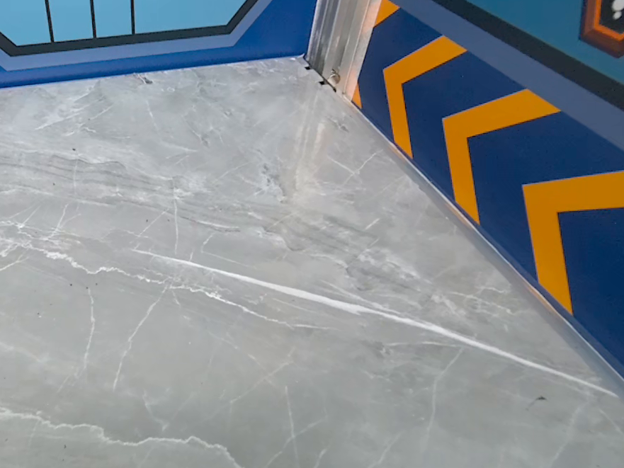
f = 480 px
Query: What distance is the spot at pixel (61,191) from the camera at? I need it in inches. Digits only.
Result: 10.7
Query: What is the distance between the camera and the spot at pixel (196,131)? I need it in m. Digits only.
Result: 0.345
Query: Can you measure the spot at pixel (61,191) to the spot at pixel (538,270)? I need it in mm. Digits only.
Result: 319
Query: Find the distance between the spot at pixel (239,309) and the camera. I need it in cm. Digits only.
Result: 24.0
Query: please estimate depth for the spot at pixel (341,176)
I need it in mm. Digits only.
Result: 338
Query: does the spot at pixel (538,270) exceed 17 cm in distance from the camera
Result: Yes.
